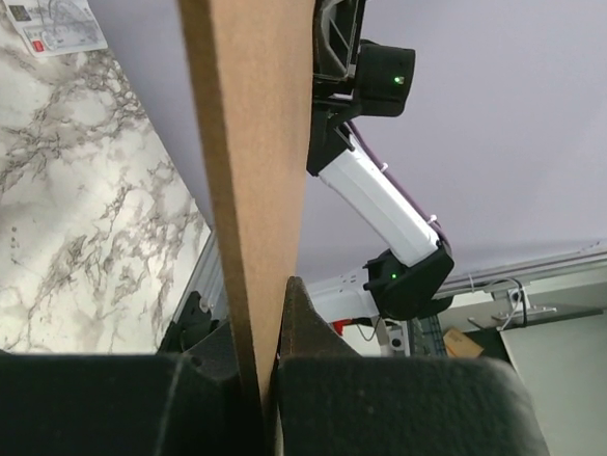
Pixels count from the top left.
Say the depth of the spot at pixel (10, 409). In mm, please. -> Approximately 31 mm.
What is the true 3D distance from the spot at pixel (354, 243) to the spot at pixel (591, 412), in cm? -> Approximately 242.3 cm.
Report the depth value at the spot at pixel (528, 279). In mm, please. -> Approximately 877 mm.
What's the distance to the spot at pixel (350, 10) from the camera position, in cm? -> Approximately 34.0 cm.
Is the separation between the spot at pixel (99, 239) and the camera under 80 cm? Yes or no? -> Yes.
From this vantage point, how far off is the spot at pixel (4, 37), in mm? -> Approximately 485 mm.
